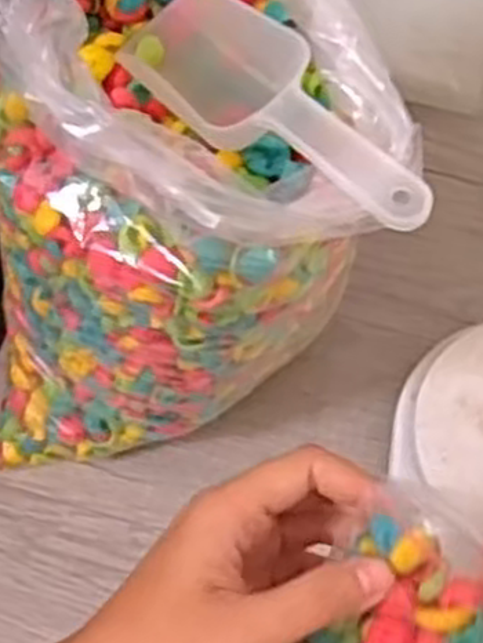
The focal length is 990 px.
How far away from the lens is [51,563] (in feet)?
1.75

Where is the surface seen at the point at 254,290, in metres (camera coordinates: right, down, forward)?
(0.005, -0.013, 0.397)

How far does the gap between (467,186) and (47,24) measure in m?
0.37

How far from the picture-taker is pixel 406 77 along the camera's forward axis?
640mm

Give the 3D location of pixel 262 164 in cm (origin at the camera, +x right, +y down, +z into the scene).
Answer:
(0.9, -6.6, 41.2)

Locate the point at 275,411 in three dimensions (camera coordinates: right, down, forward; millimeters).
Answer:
(19, 52, 578)

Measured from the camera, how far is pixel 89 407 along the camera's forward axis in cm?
51.6

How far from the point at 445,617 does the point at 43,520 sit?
0.28m

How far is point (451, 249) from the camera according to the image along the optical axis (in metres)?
0.63

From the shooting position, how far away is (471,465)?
1.722 ft

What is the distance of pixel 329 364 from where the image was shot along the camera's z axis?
23.46 inches

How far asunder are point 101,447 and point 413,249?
0.24m

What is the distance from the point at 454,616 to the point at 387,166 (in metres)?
0.16

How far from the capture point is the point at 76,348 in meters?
0.47

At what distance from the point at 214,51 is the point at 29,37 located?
0.317 feet

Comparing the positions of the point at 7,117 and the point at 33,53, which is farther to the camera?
the point at 7,117

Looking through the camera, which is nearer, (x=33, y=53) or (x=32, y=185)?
(x=33, y=53)

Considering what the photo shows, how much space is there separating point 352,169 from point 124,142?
85mm

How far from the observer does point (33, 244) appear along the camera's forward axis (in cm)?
41.9

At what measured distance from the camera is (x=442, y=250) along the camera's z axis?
633mm
